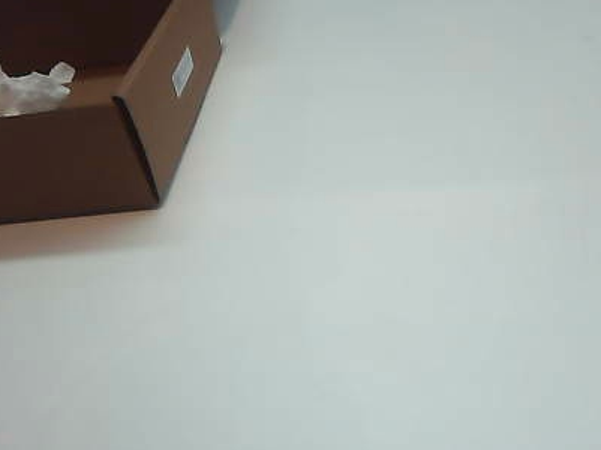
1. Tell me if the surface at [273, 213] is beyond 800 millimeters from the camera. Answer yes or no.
no
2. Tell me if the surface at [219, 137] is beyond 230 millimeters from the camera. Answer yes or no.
yes
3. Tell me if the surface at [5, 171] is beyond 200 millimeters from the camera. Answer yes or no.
yes
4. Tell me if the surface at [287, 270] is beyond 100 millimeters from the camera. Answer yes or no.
yes
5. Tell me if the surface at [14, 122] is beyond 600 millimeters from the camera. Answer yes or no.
no
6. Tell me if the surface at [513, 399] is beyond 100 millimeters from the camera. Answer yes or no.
yes
